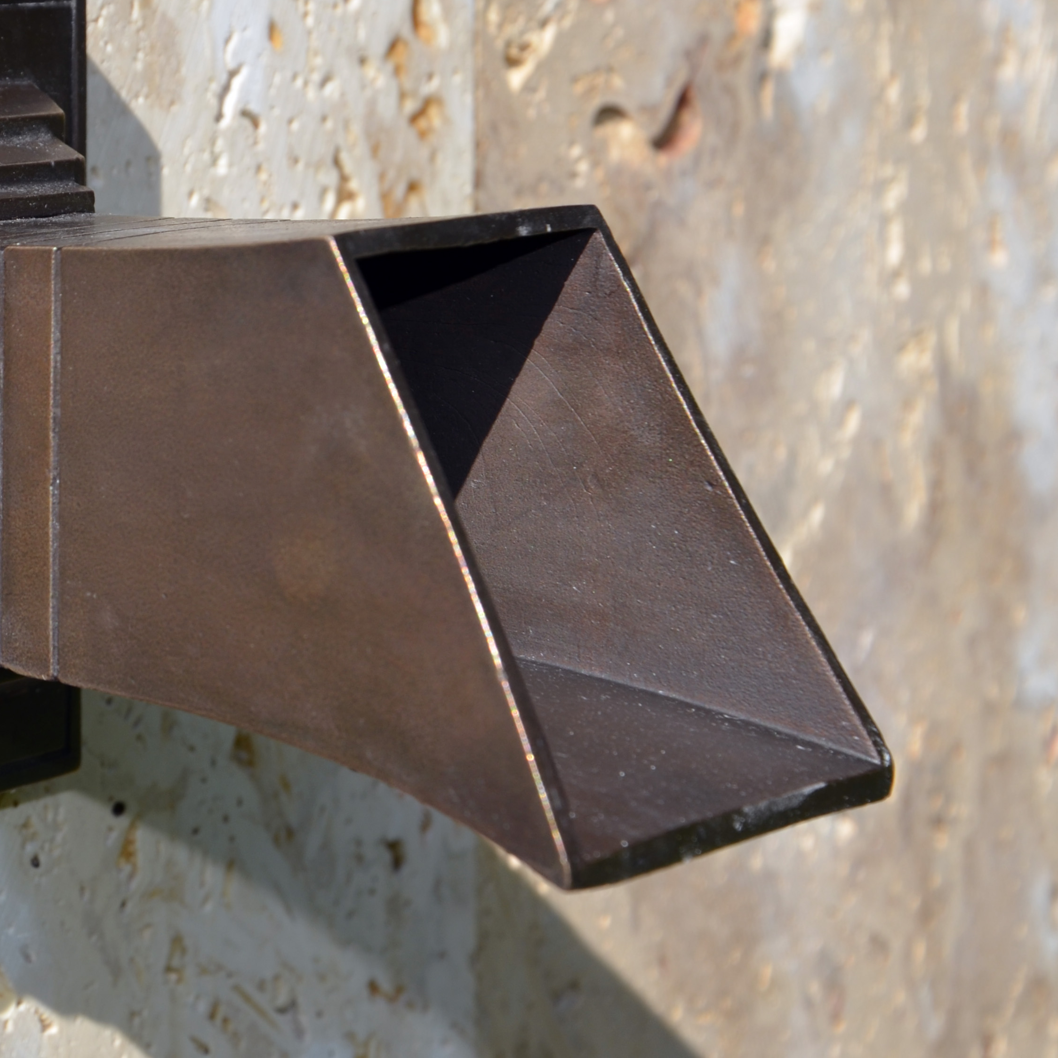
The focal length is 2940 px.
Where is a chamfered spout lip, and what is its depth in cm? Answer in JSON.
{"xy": [522, 700], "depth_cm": 39.1}
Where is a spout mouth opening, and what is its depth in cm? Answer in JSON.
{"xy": [612, 557], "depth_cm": 45.4}
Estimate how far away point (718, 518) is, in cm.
44.1
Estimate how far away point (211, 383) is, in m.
0.417
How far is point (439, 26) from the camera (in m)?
0.631
